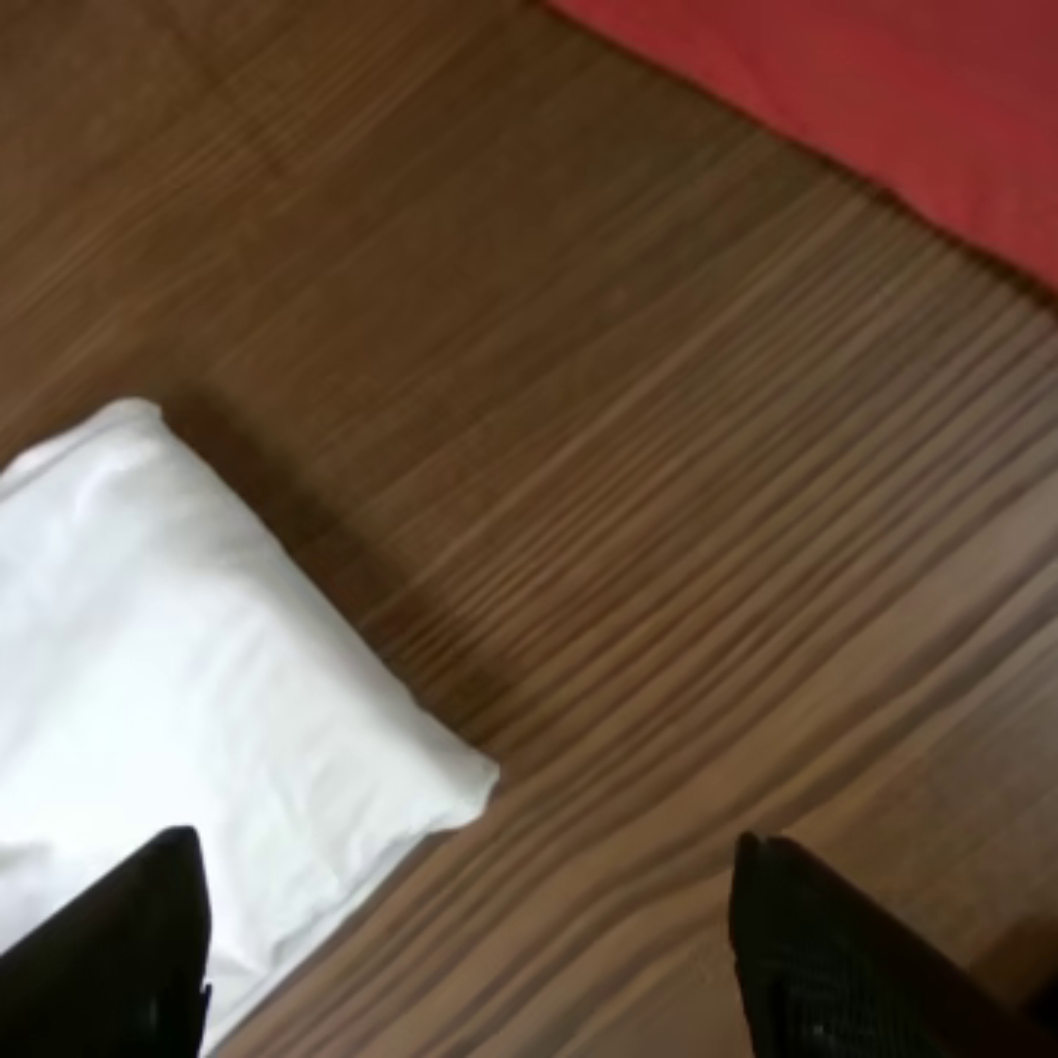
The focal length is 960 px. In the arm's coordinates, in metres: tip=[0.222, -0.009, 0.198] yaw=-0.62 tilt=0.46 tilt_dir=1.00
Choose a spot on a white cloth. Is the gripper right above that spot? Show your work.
White cloth: at (124, 689)
Going straight down, the gripper lands at: (508, 654)
Offset right in the picture ≈ -0.110 m
Offset up in the picture ≈ -0.007 m
Picture right, in the arm's axes = (cos(yaw), sin(yaw)) = (cos(-0.62), sin(-0.62)) = (0.814, -0.581)
Picture up, in the arm's axes = (-sin(yaw), cos(yaw)) = (0.581, 0.814)
Move = offset right × picture right + offset up × picture up = -0.110 × (0.814, -0.581) + (-0.007) × (0.581, 0.814) = (-0.094, 0.058) m
New position = tip + move = (0.222, -0.009) + (-0.094, 0.058) = (0.128, 0.049) m
Length of the move = √((-0.094)² + 0.058²) = 0.110 m
Lined up (within 0.02 m)? 0.110 ≥ 0.02, so no
